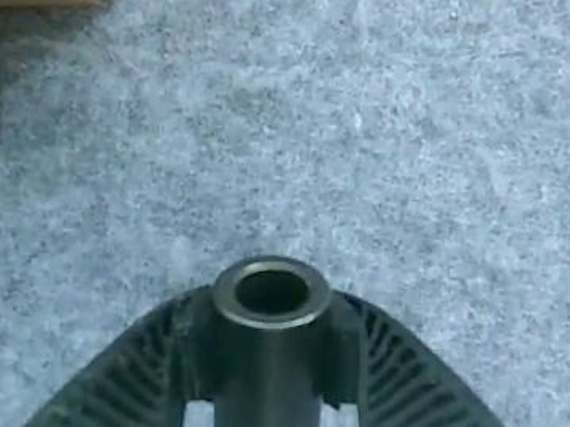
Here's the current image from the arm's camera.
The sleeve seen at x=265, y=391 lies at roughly 114 mm from the camera.
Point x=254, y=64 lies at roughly 168 mm from the camera.
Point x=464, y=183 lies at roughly 161 mm from the camera.
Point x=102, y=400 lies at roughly 99 mm from the camera.
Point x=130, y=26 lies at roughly 173 mm from the camera.
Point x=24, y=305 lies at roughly 169 mm from the camera.
